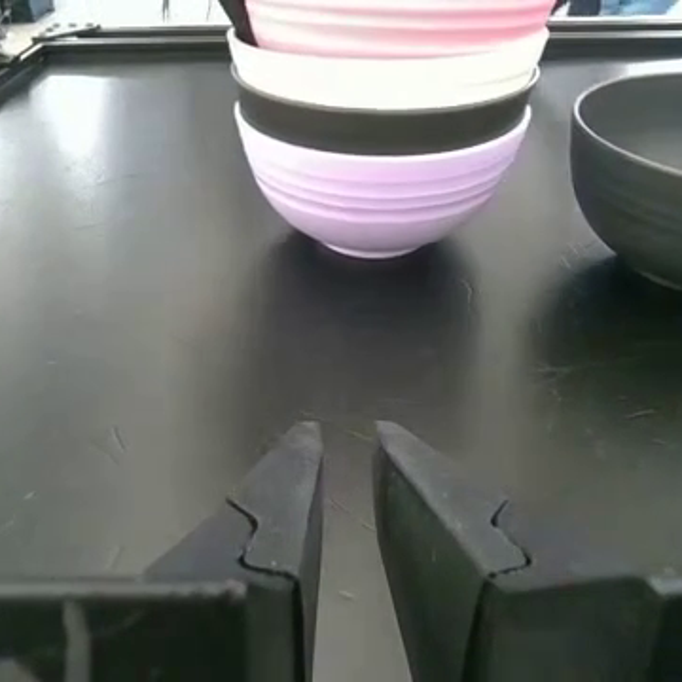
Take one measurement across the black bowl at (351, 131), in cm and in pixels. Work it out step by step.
True size ≈ 12.6 cm
Edge pixels: (241, 110), (523, 112)
Size in the image = sqrt((523 - 241)^2 + (112 - 110)^2) = 282 px
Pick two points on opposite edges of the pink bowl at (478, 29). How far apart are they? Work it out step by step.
True size ≈ 11.8 cm
Edge pixels: (252, 29), (540, 29)
Size in the image = 540 - 252 = 288 px
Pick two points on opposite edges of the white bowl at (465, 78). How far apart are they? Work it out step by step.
True size ≈ 12.6 cm
Edge pixels: (237, 70), (533, 68)
Size in the image = sqrt((533 - 237)^2 + (70 - 68)^2) = 296 px
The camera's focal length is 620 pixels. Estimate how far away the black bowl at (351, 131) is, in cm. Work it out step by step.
Depth = focal length * true size / size in the image = 620 * 12.6 / 282 = 27.7 cm
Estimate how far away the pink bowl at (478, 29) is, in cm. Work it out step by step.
Depth = focal length * true size / size in the image = 620 * 11.8 / 288 = 25.4 cm
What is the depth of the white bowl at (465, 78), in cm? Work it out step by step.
Depth = focal length * true size / size in the image = 620 * 12.6 / 296 = 26.4 cm
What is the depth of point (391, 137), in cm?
25.4
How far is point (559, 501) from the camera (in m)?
0.22
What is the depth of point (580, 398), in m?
0.26
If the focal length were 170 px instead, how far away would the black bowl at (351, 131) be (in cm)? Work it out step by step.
Depth = focal length * true size / size in the image = 170 * 12.6 / 282 = 7.6 cm
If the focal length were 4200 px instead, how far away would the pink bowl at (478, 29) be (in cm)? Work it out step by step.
Depth = focal length * true size / size in the image = 4200 * 11.8 / 288 = 172.1 cm
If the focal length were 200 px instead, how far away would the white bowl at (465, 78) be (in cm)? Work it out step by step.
Depth = focal length * true size / size in the image = 200 * 12.6 / 296 = 8.5 cm
